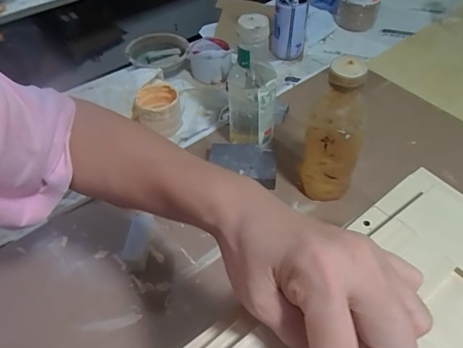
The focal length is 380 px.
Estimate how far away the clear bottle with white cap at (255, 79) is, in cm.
56.1
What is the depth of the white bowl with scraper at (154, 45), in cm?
80.4
